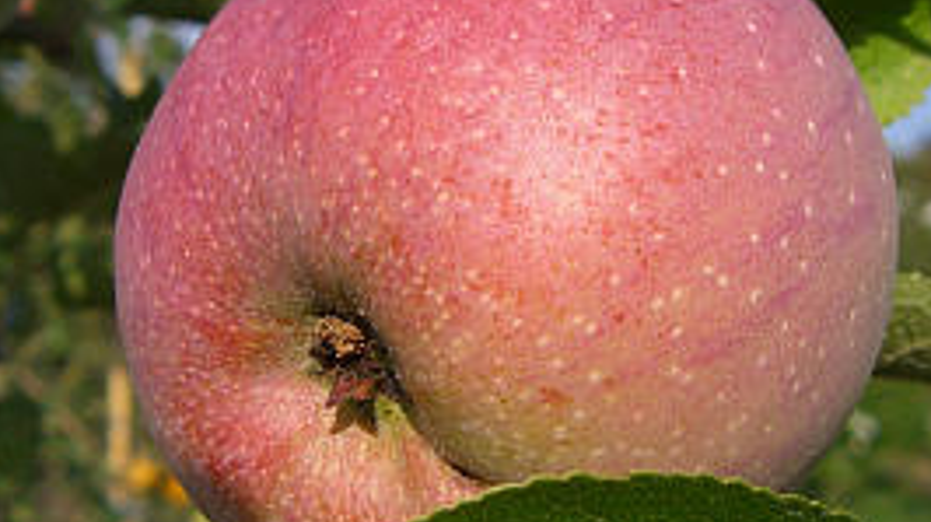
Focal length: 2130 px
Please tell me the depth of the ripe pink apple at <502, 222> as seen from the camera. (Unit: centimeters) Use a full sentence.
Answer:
In this image, the depth of the ripe pink apple at <502, 222> is roughly 20.7 cm.
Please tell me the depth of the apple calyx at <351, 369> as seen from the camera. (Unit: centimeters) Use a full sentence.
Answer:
In this image, the depth of the apple calyx at <351, 369> is roughly 22.8 cm.
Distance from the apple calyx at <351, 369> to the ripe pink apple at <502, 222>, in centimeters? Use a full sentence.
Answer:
Between the ripe pink apple at <502, 222> and the apple calyx at <351, 369>, the distance is 3.1 cm.
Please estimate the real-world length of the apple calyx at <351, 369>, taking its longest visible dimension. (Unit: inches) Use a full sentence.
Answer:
At its longest, the apple calyx at <351, 369> measures roughly 0.5 in.
